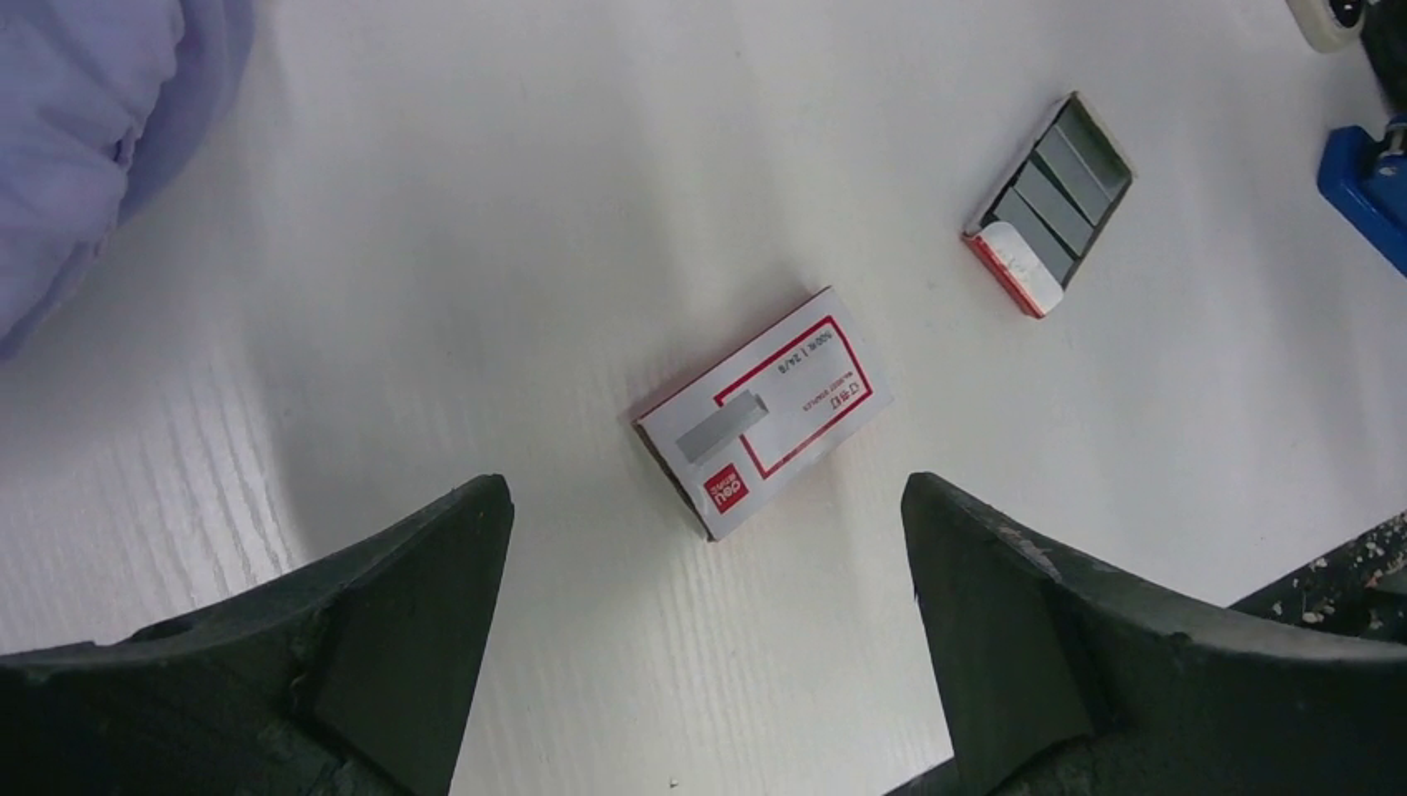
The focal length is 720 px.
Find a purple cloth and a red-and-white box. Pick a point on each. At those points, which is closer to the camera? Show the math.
Purple cloth: pixel (120, 70), depth ≈ 10.3 cm
Red-and-white box: pixel (788, 397), depth ≈ 19.5 cm
Comparison: 10.3 < 19.5
Answer: purple cloth
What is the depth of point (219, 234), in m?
0.154
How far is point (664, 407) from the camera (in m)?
0.183
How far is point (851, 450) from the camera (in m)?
0.217
